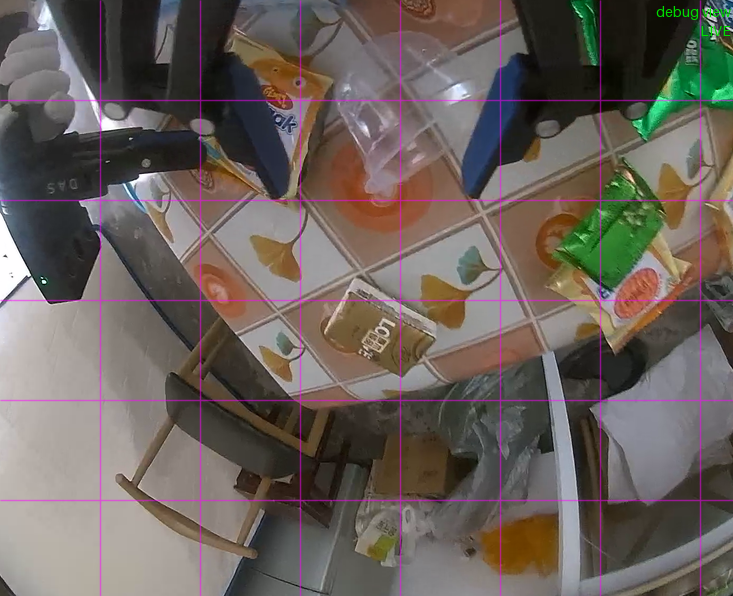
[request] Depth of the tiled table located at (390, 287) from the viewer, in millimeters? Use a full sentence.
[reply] The tiled table located at (390, 287) has a depth from the camera of 245 mm.
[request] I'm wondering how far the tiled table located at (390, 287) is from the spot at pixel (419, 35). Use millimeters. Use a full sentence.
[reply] A string stretched from the spot at pixel (419, 35) to the tiled table located at (390, 287) would measure 174 mm.
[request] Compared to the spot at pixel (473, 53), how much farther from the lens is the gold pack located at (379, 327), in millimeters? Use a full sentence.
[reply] The range offset of the gold pack located at (379, 327) beyond the spot at pixel (473, 53) is 101 mm.
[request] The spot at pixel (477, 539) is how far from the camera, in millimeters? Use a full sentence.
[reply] In this image, the depth of the spot at pixel (477, 539) is roughly 1101 mm.
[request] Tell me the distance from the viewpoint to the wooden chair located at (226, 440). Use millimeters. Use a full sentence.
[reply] Measured from the camera, the wooden chair located at (226, 440) is 747 mm away.
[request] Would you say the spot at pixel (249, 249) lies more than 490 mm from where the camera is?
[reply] Nope
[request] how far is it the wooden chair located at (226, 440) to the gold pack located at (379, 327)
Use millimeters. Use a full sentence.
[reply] From the wooden chair located at (226, 440) to the gold pack located at (379, 327) it is 733 mm.
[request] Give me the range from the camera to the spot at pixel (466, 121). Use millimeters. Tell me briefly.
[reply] The spot at pixel (466, 121) sits 159 mm from the camera.
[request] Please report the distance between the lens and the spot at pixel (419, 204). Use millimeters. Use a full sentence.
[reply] Looking through the camera, the spot at pixel (419, 204) is about 199 mm away.
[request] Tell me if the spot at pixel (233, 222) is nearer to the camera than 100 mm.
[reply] Nope
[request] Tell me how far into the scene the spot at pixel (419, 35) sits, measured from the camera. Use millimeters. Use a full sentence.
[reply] From the lens, the spot at pixel (419, 35) is about 133 mm away.
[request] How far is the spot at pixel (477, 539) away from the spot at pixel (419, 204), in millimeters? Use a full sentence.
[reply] The direct distance between the spot at pixel (477, 539) and the spot at pixel (419, 204) works out to 1532 mm.
